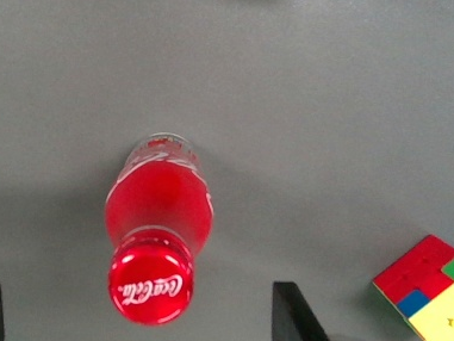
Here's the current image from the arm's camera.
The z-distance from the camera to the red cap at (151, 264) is 14.1 centimeters.
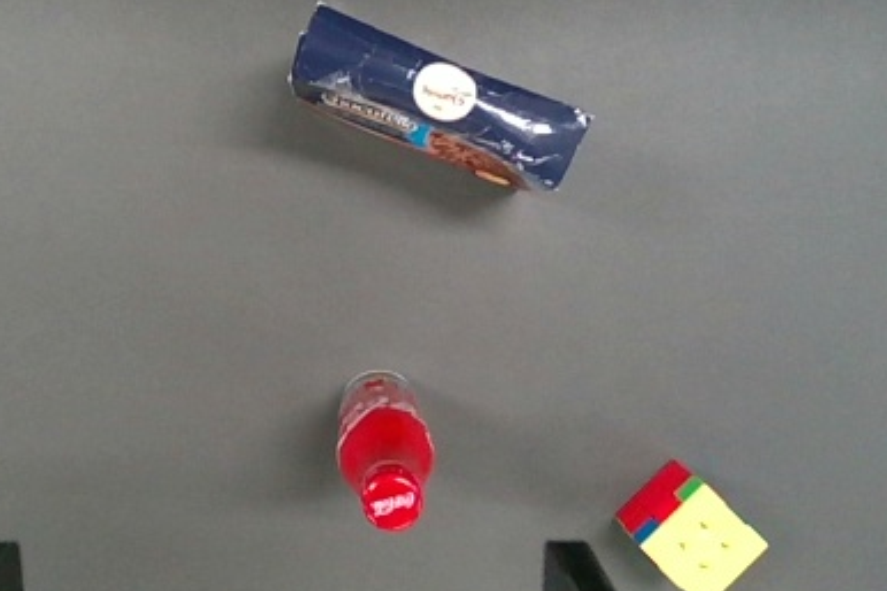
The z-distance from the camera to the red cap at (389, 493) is 40.7 centimeters.
